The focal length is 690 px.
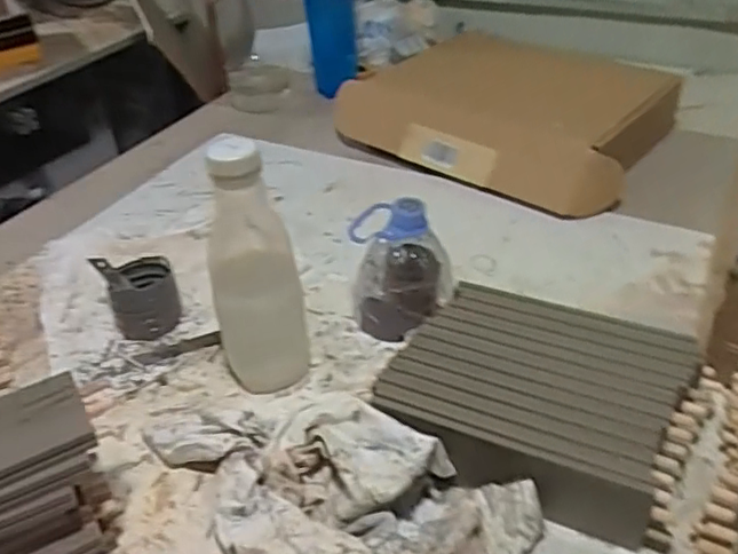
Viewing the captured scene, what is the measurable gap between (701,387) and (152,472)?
44.2 centimetres

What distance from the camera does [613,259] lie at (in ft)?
2.424

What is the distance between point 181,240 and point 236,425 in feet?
1.184

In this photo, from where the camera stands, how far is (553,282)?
28.72 inches

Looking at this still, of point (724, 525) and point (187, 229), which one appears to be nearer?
point (724, 525)

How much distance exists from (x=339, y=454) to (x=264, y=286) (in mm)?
166

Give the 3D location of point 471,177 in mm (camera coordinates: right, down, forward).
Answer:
(131, -126, 871)

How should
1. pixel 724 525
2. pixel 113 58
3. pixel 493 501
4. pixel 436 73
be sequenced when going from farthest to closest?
pixel 113 58
pixel 436 73
pixel 493 501
pixel 724 525

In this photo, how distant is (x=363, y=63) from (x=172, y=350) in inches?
28.38

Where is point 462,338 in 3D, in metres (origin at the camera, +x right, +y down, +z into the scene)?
(0.077, 0.050, 0.564)

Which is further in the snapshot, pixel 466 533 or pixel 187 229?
pixel 187 229

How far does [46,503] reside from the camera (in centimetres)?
43.6

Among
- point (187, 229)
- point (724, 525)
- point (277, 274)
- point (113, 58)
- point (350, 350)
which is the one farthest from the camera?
point (113, 58)

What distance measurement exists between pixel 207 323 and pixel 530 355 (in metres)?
0.330

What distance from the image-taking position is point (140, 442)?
0.586m

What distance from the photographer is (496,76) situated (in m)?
1.122

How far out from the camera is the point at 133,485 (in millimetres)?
545

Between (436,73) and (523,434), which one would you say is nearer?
(523,434)

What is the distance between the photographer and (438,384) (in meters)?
0.532

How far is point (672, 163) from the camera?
2.985 ft

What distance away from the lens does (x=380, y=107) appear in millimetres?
1091

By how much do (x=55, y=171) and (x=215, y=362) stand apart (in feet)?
5.519

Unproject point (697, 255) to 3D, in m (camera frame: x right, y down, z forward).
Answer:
(0.347, -0.022, 0.725)
